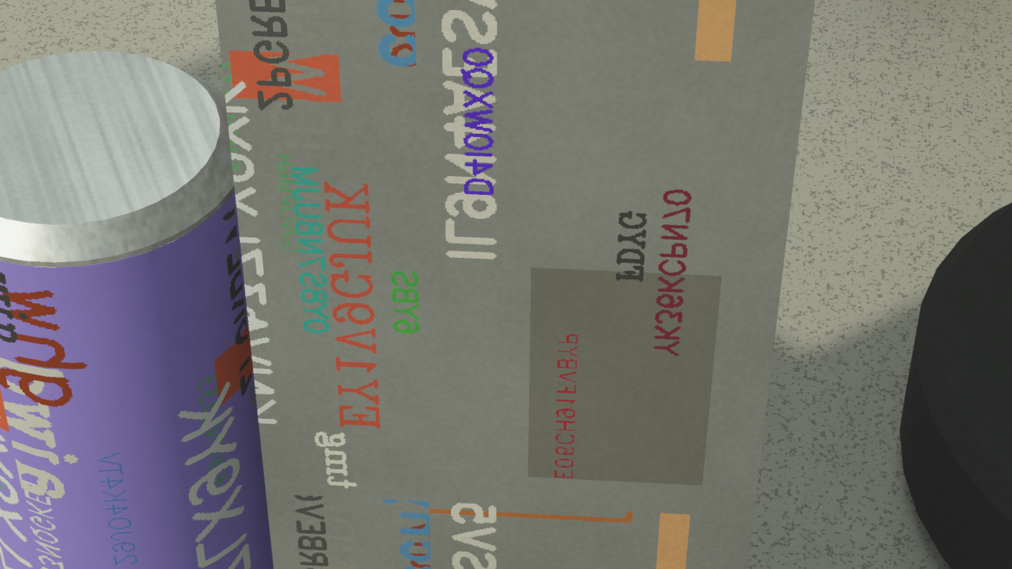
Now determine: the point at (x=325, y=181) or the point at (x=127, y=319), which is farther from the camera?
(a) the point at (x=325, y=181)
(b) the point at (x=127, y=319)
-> (b)
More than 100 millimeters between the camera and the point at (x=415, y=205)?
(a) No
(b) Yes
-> (b)
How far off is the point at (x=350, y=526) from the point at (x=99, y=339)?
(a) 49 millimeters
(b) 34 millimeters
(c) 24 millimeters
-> (a)
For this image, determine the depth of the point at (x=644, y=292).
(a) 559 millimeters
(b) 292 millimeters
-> (b)
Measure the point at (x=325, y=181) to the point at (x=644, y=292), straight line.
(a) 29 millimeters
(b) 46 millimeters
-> (b)
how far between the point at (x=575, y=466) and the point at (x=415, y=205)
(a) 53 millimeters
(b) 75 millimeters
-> (a)
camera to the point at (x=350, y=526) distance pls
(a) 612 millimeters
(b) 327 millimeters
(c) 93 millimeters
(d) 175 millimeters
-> (b)
